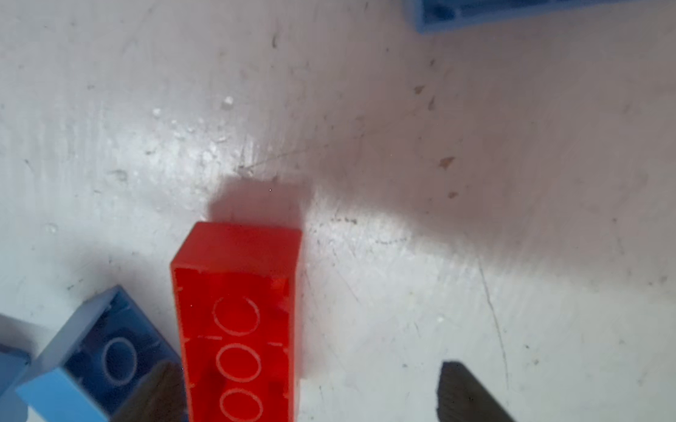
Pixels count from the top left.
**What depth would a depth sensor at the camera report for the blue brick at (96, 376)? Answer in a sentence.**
It's 0.123 m away.

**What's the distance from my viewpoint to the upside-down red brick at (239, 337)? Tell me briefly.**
0.117 m or so.

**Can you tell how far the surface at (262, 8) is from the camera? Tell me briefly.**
About 0.094 m from the camera.

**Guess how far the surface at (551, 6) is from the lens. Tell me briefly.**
Estimated at 0.072 m.

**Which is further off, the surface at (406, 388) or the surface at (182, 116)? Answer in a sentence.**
The farther one is the surface at (406, 388).

